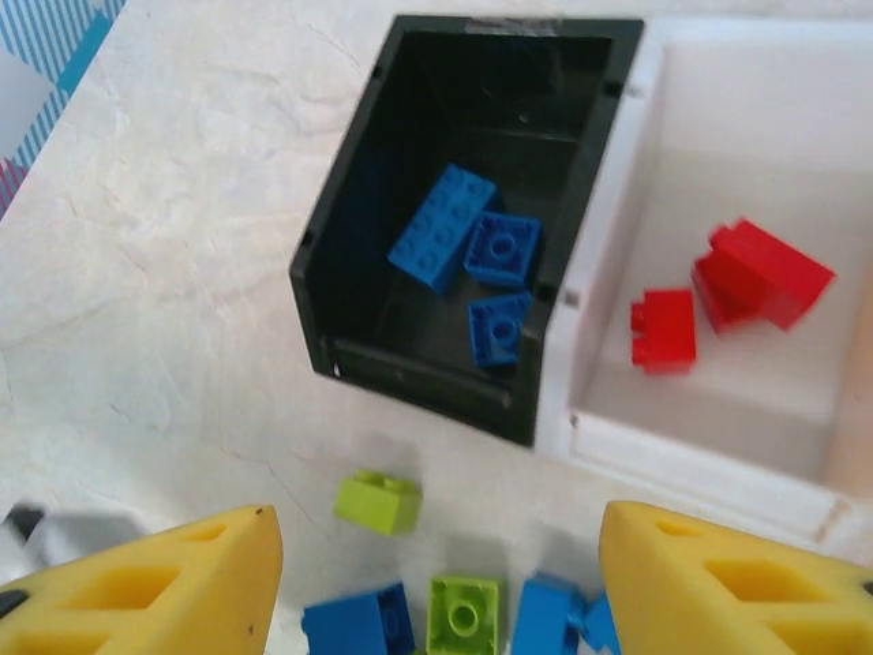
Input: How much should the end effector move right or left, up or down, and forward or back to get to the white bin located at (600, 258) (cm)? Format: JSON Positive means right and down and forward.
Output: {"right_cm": 6.1, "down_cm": -0.9, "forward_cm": 12.2}
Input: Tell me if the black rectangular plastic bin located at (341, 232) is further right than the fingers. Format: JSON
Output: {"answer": false}
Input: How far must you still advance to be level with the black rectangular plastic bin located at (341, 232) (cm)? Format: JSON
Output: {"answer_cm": 18.3}
